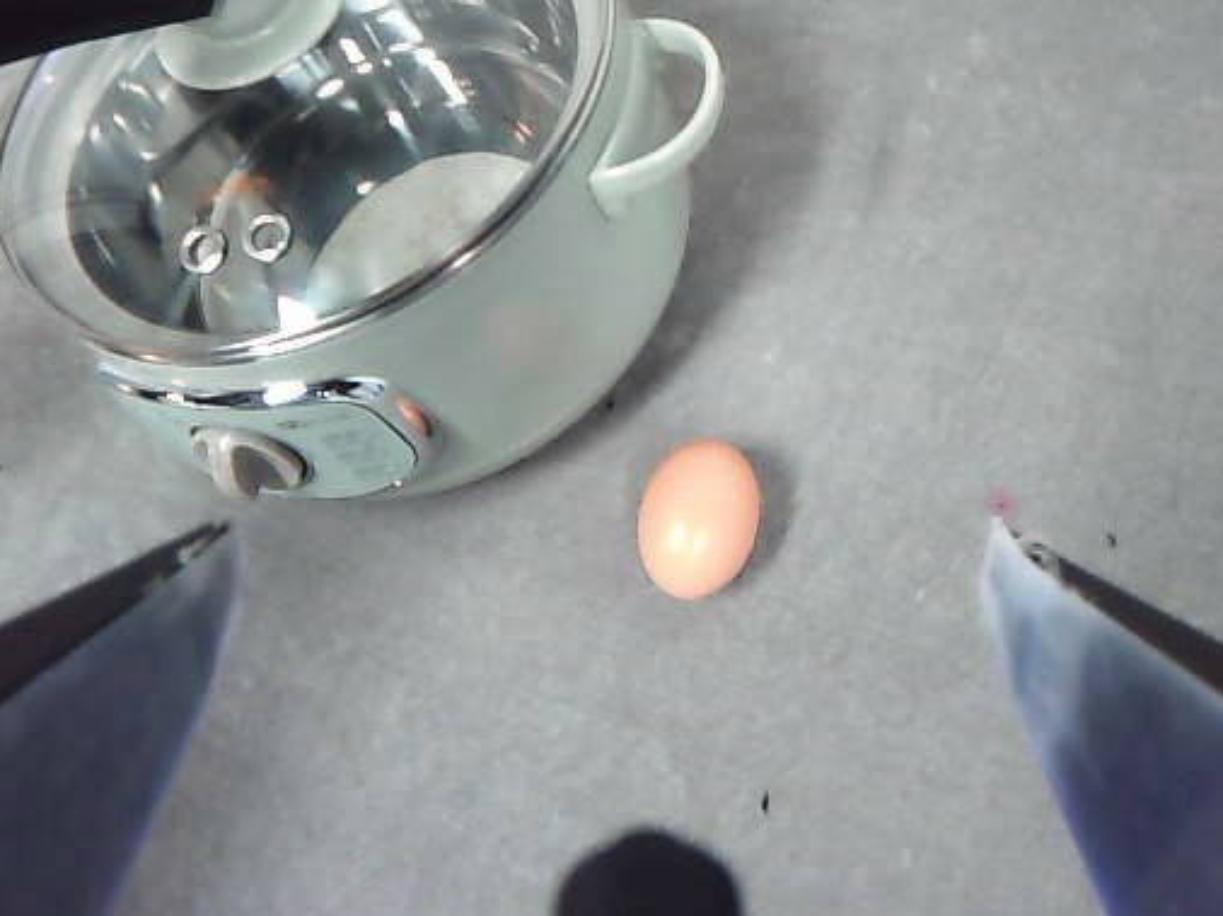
Question: To pick up the egg @ (699, 516), how wide is it across? [metres] No need to be exact.
Answer: approx. 0.04 m

Question: How do the lid @ (233, 182) and the pot handle @ (612, 182) compare, which is closer to the camera?
Answer: the pot handle

